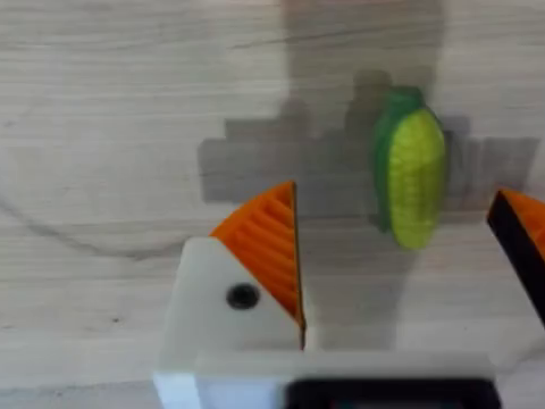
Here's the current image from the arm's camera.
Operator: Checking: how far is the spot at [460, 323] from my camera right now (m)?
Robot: Approximately 0.269 meters
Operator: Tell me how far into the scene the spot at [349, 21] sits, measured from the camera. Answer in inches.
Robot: Approximately 7.7 inches
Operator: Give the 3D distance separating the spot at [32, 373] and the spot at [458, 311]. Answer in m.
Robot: Approximately 0.283 meters
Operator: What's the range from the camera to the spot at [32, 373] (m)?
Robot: Approximately 0.280 meters
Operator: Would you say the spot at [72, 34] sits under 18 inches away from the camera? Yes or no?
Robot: Yes
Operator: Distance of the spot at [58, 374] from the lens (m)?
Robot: Approximately 0.280 meters
